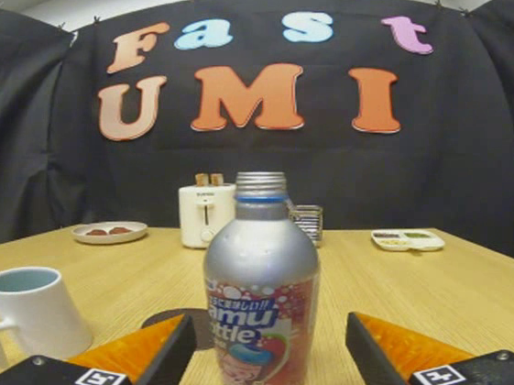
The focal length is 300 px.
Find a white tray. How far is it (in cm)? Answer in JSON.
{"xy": [407, 241], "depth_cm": 59.0}
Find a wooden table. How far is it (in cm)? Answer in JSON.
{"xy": [491, 287], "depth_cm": 32.5}
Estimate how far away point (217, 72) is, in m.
0.898
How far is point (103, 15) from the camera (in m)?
0.899
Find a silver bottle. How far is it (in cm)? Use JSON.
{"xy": [261, 287], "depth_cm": 14.9}
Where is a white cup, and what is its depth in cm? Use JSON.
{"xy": [33, 313], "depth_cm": 18.2}
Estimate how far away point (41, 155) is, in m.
0.854
